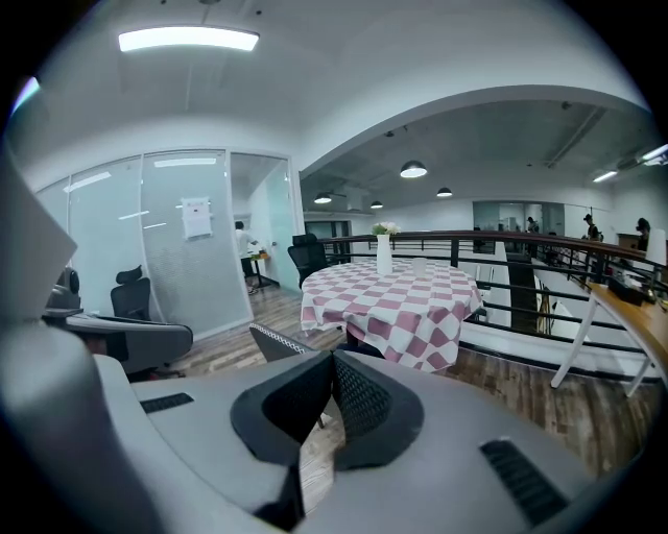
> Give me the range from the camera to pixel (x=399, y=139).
2.76 metres
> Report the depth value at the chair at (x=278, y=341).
0.28 metres
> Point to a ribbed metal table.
Not visible
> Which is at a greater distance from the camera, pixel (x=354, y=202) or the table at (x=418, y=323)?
Pixel (x=354, y=202)
